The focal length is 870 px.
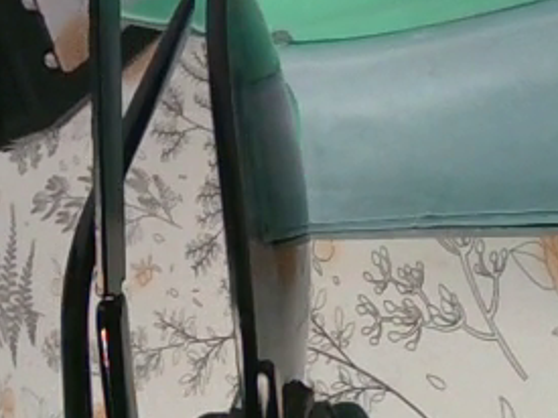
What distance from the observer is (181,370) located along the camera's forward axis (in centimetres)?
33.8

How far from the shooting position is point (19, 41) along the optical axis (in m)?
0.29

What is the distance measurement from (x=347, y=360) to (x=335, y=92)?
8.8cm

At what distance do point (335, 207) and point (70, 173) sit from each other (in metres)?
0.16

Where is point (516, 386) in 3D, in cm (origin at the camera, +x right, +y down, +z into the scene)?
(6.5, 4.8, 24.2)

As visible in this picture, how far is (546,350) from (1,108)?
7.29 inches

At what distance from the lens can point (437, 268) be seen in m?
0.26

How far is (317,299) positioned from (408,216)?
0.153 ft

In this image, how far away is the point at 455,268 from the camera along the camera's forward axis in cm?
25.7

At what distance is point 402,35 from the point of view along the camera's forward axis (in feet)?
0.88

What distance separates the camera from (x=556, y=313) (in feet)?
0.77

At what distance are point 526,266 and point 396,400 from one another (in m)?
0.06

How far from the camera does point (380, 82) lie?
10.94 inches

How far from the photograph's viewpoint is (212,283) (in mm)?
328

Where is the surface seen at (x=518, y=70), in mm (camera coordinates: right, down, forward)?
(67, -39, 244)

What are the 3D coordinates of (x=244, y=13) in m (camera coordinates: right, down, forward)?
(-0.005, -0.027, 0.119)

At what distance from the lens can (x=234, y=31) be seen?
11.5cm
